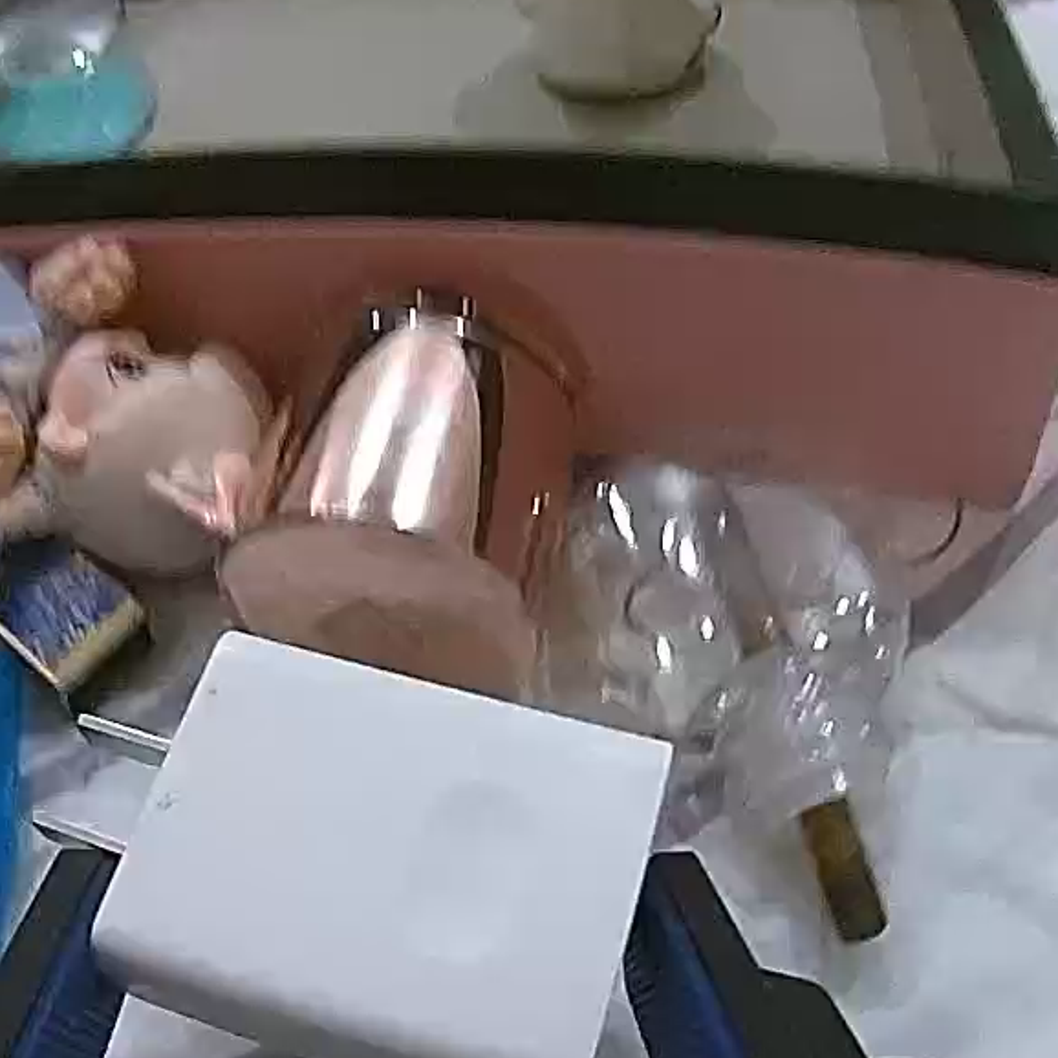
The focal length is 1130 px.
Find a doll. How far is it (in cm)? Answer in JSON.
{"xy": [101, 423], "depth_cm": 17.1}
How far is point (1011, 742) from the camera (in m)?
0.144
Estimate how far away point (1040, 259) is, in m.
0.136
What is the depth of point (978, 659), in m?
0.153
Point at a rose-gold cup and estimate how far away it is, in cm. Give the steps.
Pixel: (412, 478)
Edges: (294, 449), (558, 518)
Size in the image = √((558 − 294)² + (518 − 449)²) = 273 px
Real size ≈ 3.8 cm
Depth = focal length × real size / size in the image = 1130 × 3.8 / 273 = 15.7 cm
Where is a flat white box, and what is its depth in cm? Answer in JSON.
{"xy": [394, 863], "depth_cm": 10.2}
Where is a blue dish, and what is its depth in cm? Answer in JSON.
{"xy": [55, 85], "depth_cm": 27.8}
